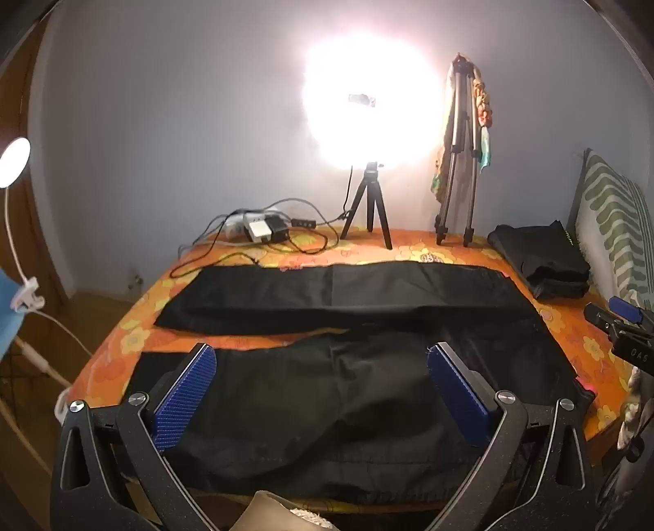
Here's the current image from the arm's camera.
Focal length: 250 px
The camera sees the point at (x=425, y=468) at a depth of 16.6 centimetres.
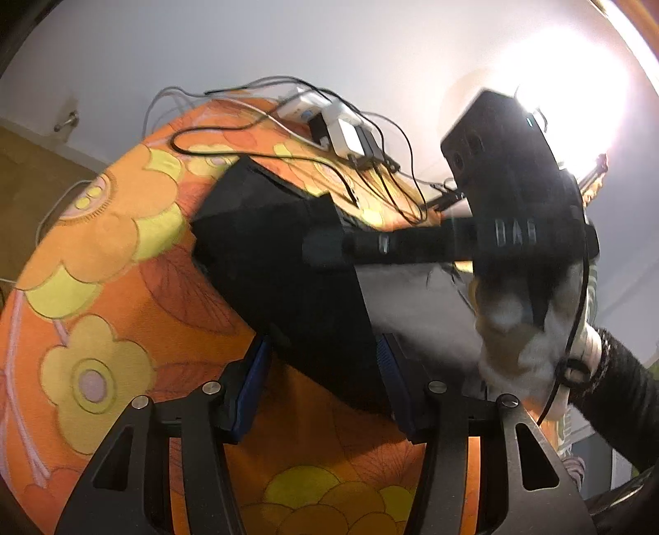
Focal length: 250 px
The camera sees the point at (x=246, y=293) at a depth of 13.8 centimetres.
